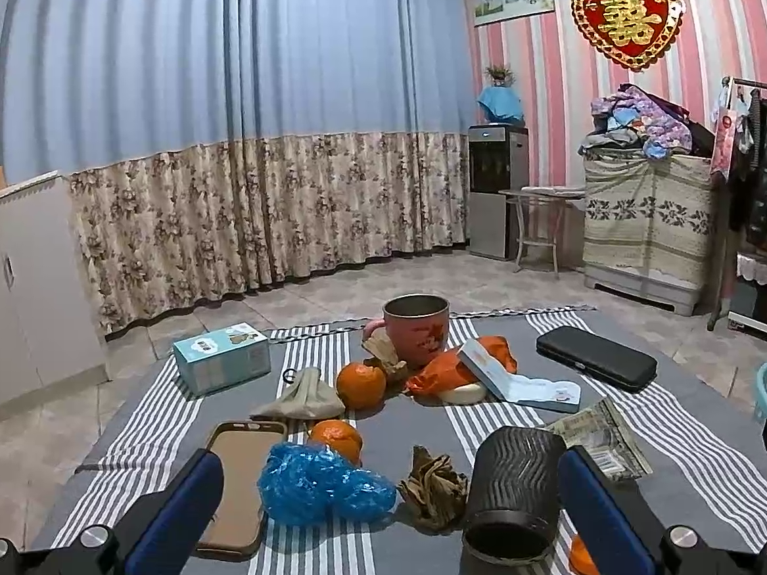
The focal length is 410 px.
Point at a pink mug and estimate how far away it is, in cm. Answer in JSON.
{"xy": [415, 322], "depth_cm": 45.4}
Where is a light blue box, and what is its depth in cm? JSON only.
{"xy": [214, 361], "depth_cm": 44.6}
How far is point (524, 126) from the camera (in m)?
2.711
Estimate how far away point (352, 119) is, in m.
2.454
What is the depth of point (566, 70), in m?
2.253
